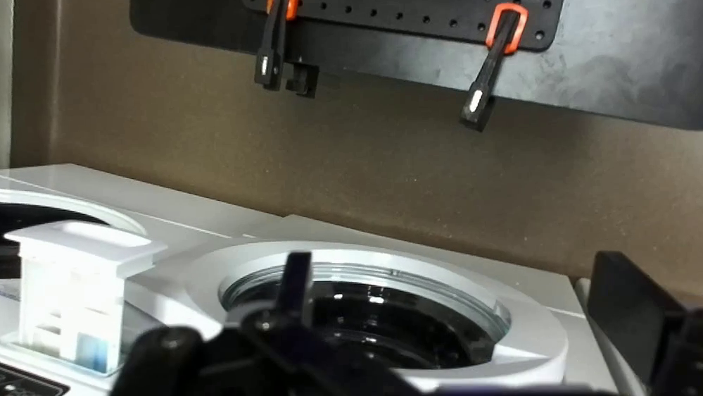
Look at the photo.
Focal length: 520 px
Estimate the true distance between the spot at pixel (x=100, y=391) and the spot at pixel (x=200, y=141). I need it in inches.
They're about 39.8 in apart.
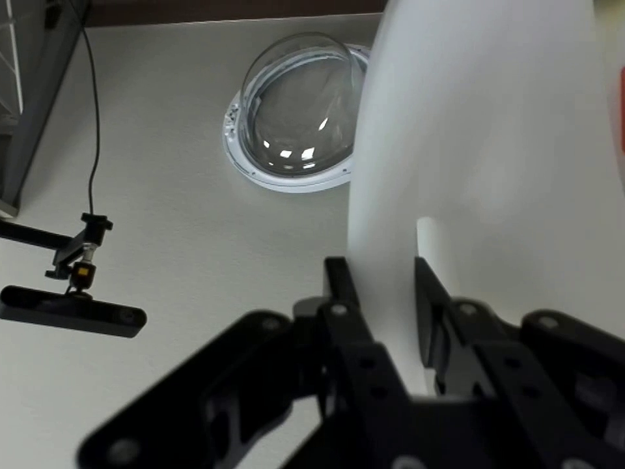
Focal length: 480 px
Estimate the true distance between the spot at pixel (x=133, y=29) and the spot at pixel (x=394, y=296). I need it in inches.
They're about 73.0 in apart.
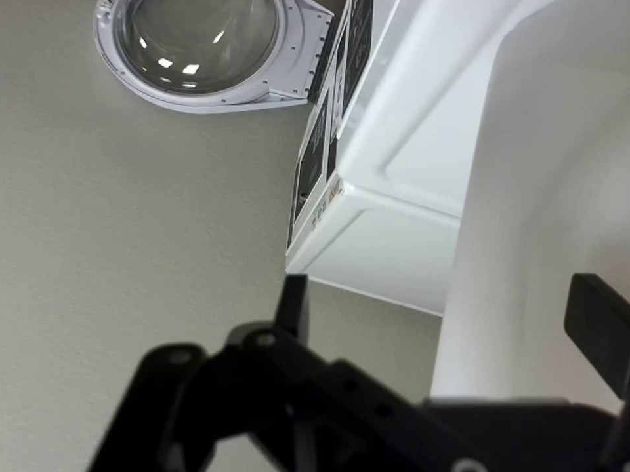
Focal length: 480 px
Estimate the true distance between the spot at pixel (x=178, y=216) and the spot at pixel (x=300, y=27). I need it in inches.
They're about 22.4 in apart.
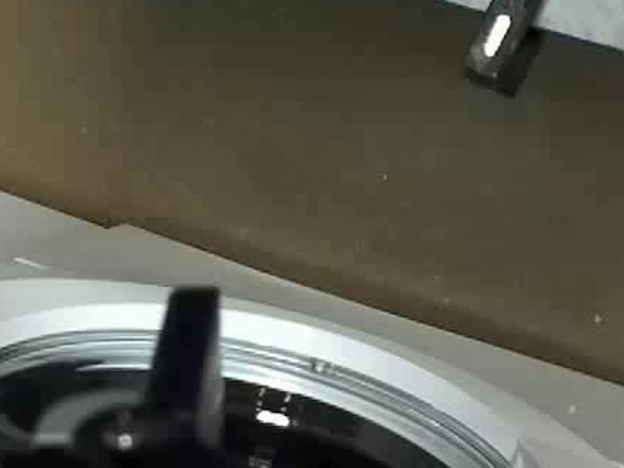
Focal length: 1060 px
Estimate the true distance between the spot at pixel (x=173, y=119) and the spot at pixel (x=409, y=270). I need it in inches.
They're about 13.7 in apart.
